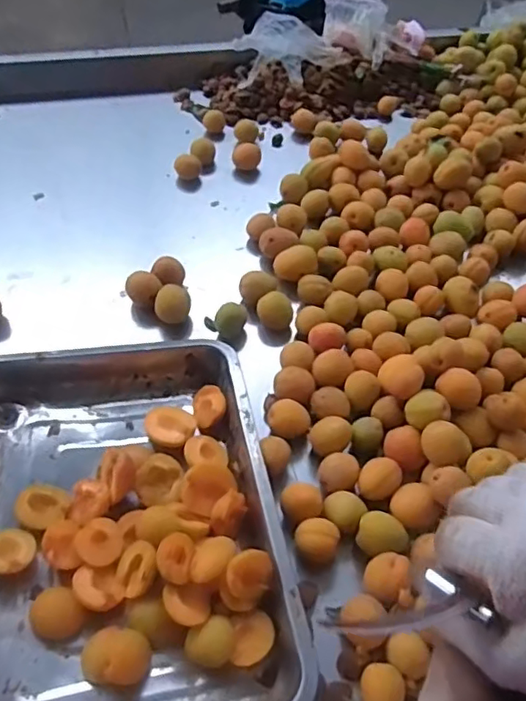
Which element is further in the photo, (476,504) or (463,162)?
(463,162)

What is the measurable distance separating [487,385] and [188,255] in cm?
39.3

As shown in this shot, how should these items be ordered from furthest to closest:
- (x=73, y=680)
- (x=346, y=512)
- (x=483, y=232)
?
(x=483, y=232)
(x=346, y=512)
(x=73, y=680)

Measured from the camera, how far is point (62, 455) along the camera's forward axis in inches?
21.17

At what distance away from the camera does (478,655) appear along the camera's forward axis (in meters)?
0.258

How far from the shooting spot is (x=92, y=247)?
74.3 centimetres

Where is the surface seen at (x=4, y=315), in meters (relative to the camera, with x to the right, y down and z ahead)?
(-0.287, -0.039, 0.662)

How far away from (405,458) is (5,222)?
58.6 cm

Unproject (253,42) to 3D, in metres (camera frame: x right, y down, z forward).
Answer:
(-0.014, -0.489, 0.927)

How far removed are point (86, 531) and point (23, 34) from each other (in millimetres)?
2132

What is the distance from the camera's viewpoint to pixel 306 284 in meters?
0.674

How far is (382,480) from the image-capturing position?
0.511m

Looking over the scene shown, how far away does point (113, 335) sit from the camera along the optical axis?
66.8cm

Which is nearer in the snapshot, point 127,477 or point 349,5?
point 127,477

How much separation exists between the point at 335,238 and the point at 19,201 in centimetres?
42.6

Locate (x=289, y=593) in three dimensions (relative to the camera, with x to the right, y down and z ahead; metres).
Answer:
(0.020, 0.182, 0.436)

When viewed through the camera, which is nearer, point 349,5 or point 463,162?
point 463,162

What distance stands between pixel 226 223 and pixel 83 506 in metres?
0.430

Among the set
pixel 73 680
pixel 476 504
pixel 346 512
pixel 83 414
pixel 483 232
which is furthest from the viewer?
pixel 483 232

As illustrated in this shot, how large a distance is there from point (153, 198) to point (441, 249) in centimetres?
39.6

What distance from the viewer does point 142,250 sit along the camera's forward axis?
29.31 inches

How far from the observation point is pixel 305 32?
95.1 centimetres

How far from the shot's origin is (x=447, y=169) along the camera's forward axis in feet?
2.524
